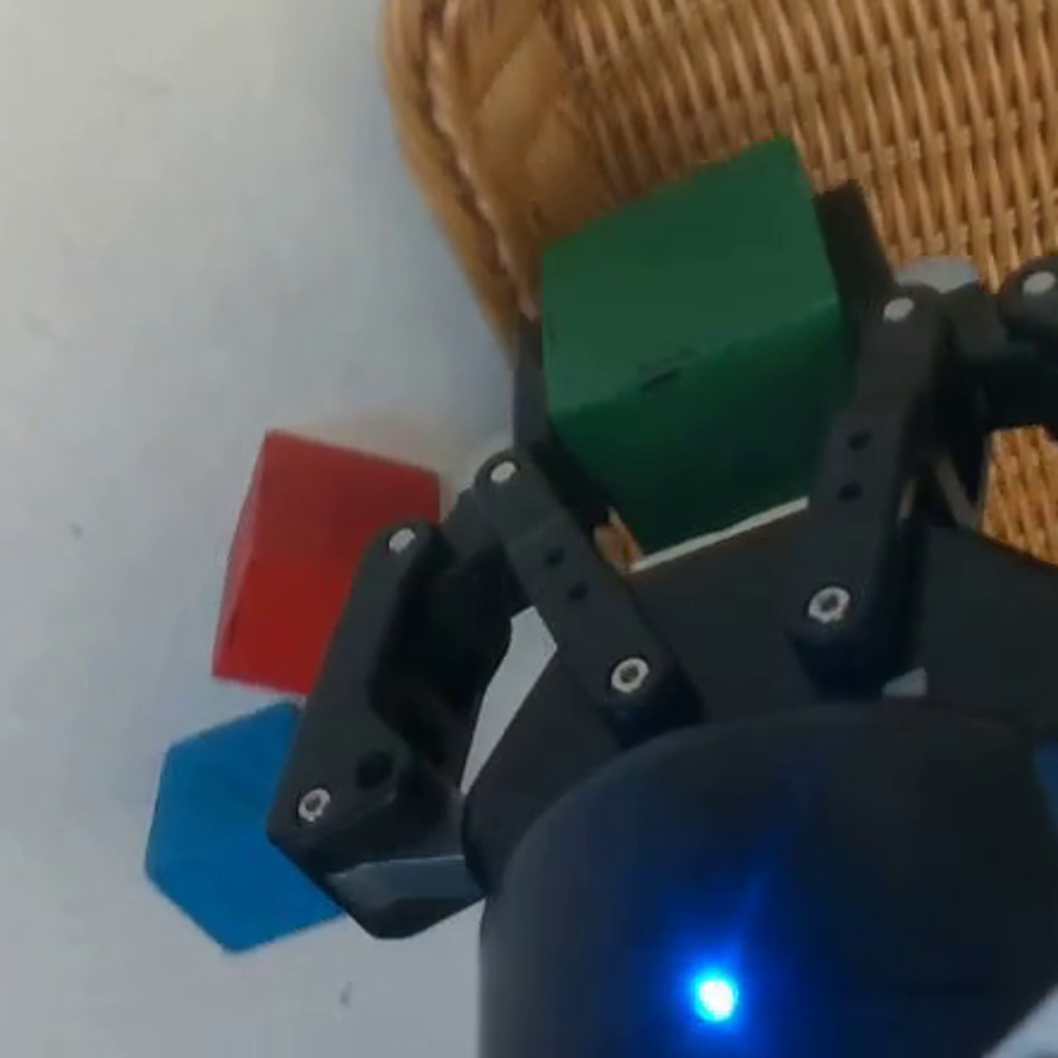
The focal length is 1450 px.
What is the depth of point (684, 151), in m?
0.332
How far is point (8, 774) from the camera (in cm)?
48.3
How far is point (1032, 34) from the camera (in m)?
0.321
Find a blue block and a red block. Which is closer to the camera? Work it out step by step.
Blue block: at (213, 860), depth ≈ 43.6 cm
Red block: at (321, 497), depth ≈ 38.3 cm
Depths: 38.3 < 43.6
Closer to the camera: red block
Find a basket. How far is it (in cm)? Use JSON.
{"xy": [1037, 80], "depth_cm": 32.9}
